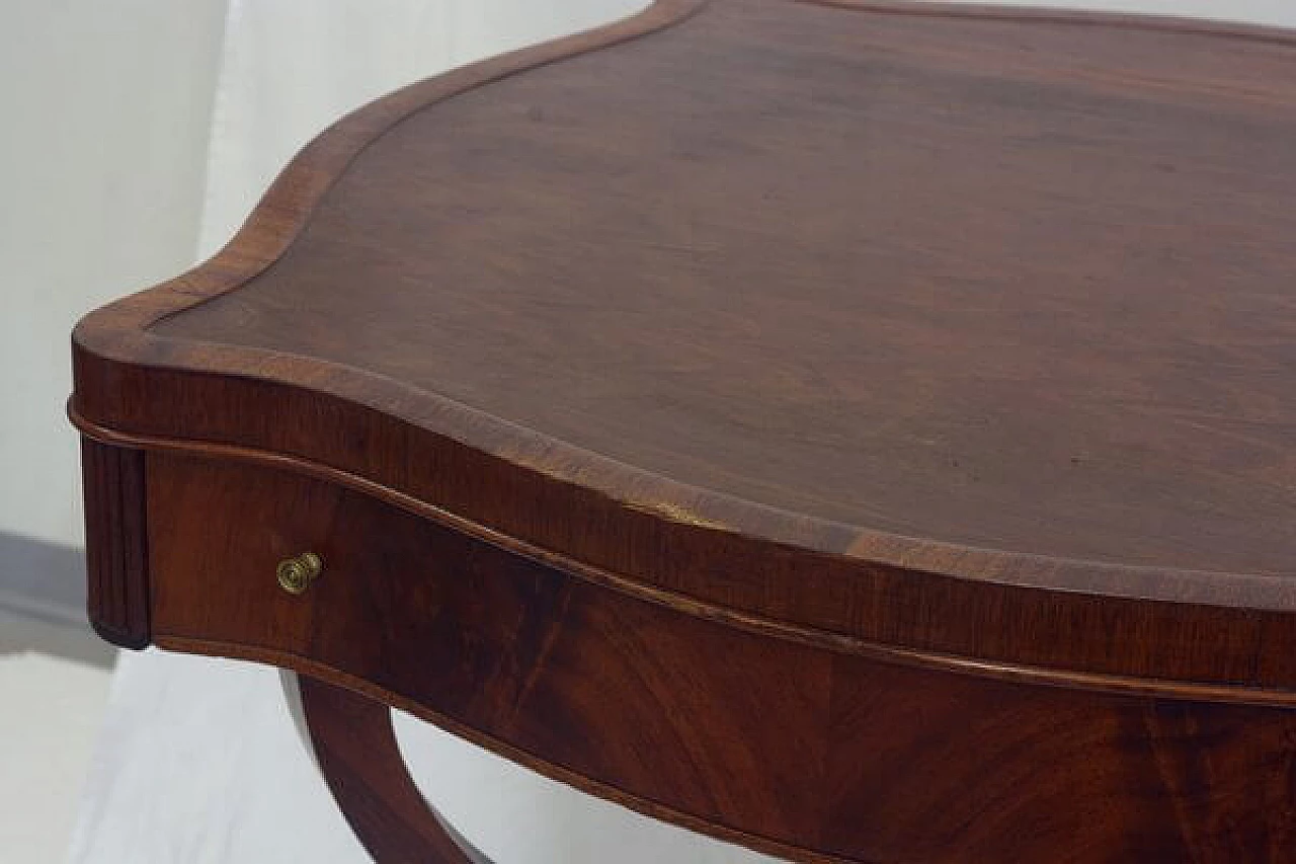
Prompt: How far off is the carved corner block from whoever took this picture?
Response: About 1.48 metres.

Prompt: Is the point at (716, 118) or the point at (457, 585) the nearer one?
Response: The point at (457, 585).

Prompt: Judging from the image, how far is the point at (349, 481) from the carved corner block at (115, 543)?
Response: About 0.14 metres.

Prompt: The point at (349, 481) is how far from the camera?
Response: About 1.41 metres.

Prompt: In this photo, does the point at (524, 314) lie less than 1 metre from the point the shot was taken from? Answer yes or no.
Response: No.

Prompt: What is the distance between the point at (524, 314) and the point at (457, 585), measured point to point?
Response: About 0.16 metres.

